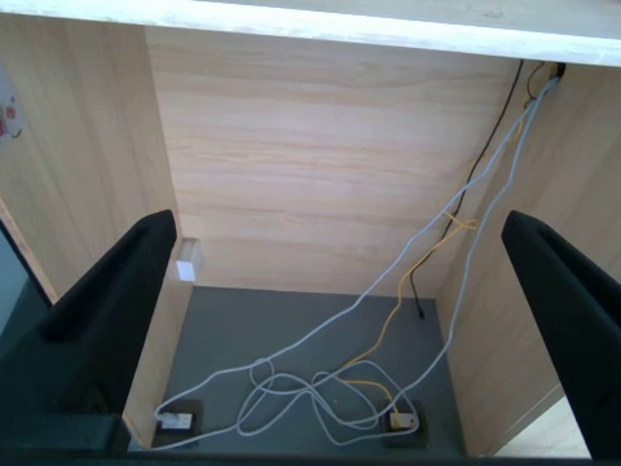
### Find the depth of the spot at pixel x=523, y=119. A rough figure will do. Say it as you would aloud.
Eighty-six centimetres.

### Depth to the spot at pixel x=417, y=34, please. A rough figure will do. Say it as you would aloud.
Thirty centimetres.

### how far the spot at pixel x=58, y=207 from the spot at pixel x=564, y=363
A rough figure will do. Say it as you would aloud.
Fifty-nine centimetres.

